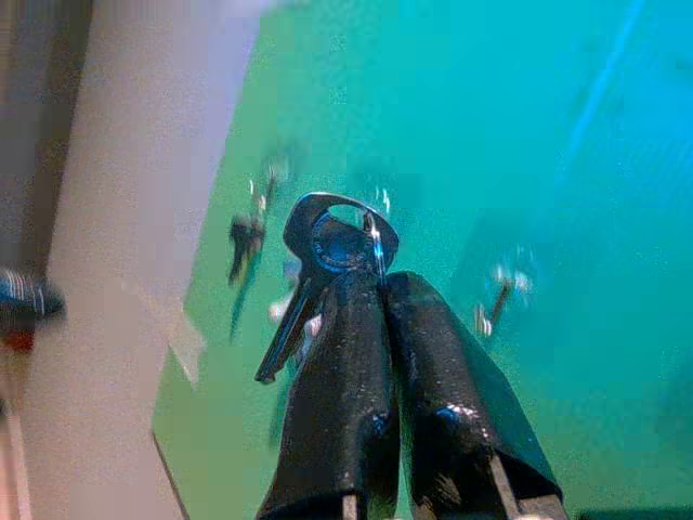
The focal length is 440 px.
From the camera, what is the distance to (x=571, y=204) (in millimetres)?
175

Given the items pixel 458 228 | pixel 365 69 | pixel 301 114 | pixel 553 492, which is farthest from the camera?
pixel 301 114

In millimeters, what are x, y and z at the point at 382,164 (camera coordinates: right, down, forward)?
(22, -54, 250)

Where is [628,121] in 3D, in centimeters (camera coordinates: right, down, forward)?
(10.8, -5.1, 16.2)

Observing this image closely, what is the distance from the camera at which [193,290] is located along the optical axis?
15.63 inches

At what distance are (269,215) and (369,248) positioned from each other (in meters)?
0.219

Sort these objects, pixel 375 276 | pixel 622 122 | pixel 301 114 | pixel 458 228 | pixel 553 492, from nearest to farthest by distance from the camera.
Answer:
pixel 553 492 < pixel 375 276 < pixel 622 122 < pixel 458 228 < pixel 301 114

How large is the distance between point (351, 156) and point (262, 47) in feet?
0.523

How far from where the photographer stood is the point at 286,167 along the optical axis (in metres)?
0.310

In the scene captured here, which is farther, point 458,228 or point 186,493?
point 186,493

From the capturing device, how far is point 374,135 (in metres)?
0.257

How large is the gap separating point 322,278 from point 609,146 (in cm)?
13.3

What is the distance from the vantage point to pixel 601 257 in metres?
0.167

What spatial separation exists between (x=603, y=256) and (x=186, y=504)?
378 mm

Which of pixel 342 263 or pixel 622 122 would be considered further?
pixel 622 122

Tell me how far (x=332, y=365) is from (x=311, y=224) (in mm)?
49

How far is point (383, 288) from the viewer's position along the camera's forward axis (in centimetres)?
9.6

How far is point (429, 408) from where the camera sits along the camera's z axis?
0.061 meters

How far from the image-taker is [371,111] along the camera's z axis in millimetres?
260

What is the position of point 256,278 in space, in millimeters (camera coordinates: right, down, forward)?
(-65, 16, 319)

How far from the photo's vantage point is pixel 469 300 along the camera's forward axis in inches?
7.94

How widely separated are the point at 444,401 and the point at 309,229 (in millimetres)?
58

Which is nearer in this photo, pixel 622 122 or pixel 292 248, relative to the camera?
pixel 292 248
